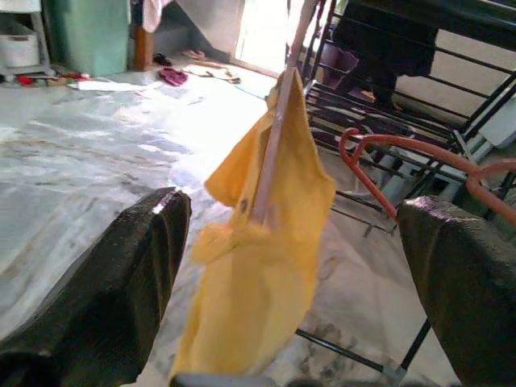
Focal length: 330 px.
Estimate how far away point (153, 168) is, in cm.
136.5
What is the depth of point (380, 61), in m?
0.975
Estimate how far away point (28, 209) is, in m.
1.039
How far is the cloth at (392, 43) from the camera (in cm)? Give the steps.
Physical span ≈ 28.2 cm
Opposite edges: (337, 26), (433, 57)
Span in the image = √((433 - 337)² + (57 - 26)²) = 101 px
Depth = focal length · physical span / span in the image = 330 · 28.2 / 101 = 92.1 cm
